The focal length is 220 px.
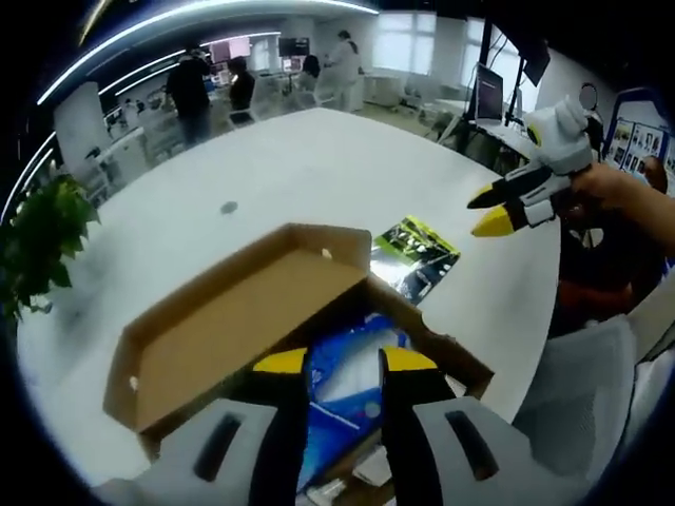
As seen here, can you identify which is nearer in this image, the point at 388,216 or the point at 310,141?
the point at 388,216

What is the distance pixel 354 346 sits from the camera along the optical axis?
0.194 metres

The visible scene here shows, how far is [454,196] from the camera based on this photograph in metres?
0.456

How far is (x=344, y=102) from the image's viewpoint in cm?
293.7

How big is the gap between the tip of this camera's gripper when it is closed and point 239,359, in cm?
9.5

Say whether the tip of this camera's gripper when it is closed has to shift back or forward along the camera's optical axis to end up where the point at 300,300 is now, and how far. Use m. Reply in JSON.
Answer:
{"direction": "forward", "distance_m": 0.076}

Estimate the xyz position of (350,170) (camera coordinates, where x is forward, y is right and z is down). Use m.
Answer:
(0.509, 0.013, -0.193)

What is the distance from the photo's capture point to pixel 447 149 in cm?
66.2

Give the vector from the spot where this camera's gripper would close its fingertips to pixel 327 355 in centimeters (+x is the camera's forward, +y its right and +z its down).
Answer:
(5.9, -1.3, 4.3)

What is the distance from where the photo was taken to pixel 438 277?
309 millimetres

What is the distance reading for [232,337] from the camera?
0.179 m

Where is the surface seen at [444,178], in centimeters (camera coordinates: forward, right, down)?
(50.9, 25.3, -18.5)

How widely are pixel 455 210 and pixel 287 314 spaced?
39.1 centimetres

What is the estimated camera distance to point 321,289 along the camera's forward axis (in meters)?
0.207

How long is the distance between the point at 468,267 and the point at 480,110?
26.26 inches

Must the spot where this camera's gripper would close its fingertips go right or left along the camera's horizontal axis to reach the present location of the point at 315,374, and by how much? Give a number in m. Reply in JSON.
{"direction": "left", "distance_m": 0.024}

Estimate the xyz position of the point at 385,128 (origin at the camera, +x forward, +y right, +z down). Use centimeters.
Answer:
(76.2, 15.5, -47.7)

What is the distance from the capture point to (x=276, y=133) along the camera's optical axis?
27.81 inches

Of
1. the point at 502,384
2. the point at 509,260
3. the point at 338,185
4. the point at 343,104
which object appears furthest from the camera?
the point at 343,104

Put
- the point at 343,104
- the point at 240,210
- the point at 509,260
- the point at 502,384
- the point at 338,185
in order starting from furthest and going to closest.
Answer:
the point at 343,104 → the point at 338,185 → the point at 240,210 → the point at 509,260 → the point at 502,384

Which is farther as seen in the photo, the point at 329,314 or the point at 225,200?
the point at 225,200

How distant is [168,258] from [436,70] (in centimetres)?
506.4

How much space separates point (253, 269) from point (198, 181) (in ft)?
1.317

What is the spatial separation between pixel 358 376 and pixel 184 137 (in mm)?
2847

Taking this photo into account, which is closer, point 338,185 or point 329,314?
point 329,314

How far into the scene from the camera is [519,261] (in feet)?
1.088

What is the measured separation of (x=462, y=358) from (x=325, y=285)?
0.144 metres
